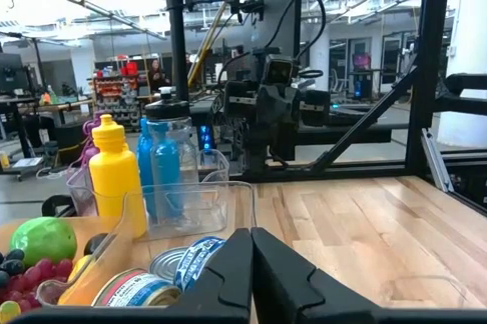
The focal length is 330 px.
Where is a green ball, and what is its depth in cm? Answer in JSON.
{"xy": [43, 236], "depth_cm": 41.2}
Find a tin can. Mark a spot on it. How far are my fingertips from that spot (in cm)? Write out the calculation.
Where the fingertips would meet: at (251, 239), depth ≈ 11.0 cm
Tin can: at (134, 289), depth ≈ 26.2 cm
Forward = object depth - fingertip depth = 26.2 - 11.0 = 15.2 cm
Right of the fingertips ≈ -8.0 cm
Down from the fingertips ≈ 6.8 cm
Total distance = sqrt(forward^2 + right^2 + down^2) = sqrt(15.2^2 + (-8.0)^2 + 6.8^2) = 18.5 cm
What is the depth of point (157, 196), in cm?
51.5
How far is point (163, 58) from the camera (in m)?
5.065
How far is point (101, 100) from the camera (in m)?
5.062
